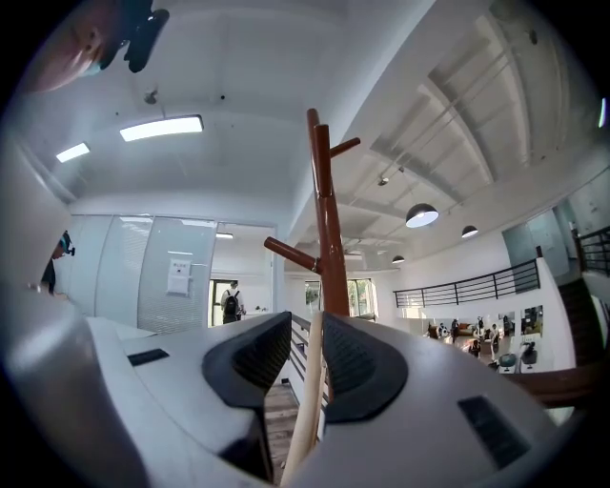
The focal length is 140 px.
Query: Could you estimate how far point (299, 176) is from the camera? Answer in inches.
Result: 81.4 inches from the camera.
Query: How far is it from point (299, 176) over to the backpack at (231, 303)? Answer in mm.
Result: It comes to 3202 millimeters.
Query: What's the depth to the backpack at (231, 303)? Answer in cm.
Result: Looks like 311.0 centimeters.
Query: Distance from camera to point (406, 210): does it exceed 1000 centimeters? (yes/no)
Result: No.
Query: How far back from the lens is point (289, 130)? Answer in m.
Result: Around 1.989 meters.
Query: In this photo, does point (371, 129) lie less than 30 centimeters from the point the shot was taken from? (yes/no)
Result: No.
